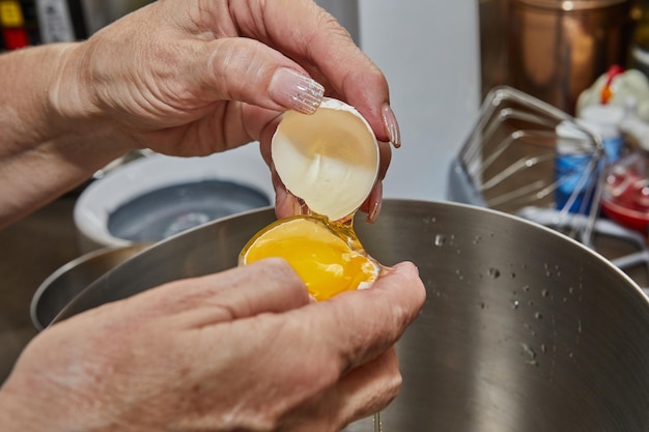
Prompt: Depth estimate for the metal whisk attachment, please. Answer in a sentence.
Response: Measured from the camera, the metal whisk attachment is 733 millimetres away.

Prompt: distance camera the cracked eggshell at x=327, y=157
Answer in a sentence.
Response: From the lens, the cracked eggshell at x=327, y=157 is about 448 millimetres away.

Prompt: Which is at less depth: the spot at pixel x=66, y=28 or the egg yolk at x=314, y=254? Answer in a sentence.
Response: Checking the spot at pixel x=66, y=28 against the egg yolk at x=314, y=254, the one with less depth is the egg yolk at x=314, y=254.

Prompt: How far from the metal whisk attachment at x=531, y=163 is the egg yolk at x=314, y=254? Answer in a sentence.
Response: The egg yolk at x=314, y=254 and the metal whisk attachment at x=531, y=163 sit about 356 millimetres from each other.

Prompt: Is the spot at pixel x=45, y=149 further away from the camera than the spot at pixel x=527, y=369? Yes or no?
Response: yes

Prompt: If you measured straight from the spot at pixel x=45, y=149 to the cracked eggshell at x=327, y=157 with a ruler, what would you get? Answer in a sentence.
Response: Between the spot at pixel x=45, y=149 and the cracked eggshell at x=327, y=157, the distance is 175 millimetres.

Prompt: Estimate depth: the spot at pixel x=10, y=154. Answer in a sentence.
Response: Measured from the camera, the spot at pixel x=10, y=154 is 556 millimetres away.

Prompt: I need the actual distance from the spot at pixel x=10, y=154 to the spot at pixel x=527, y=369, not the on-screen one. Answer in a sentence.
Response: In the real scene, the spot at pixel x=10, y=154 and the spot at pixel x=527, y=369 are separated by 270 millimetres, point to point.

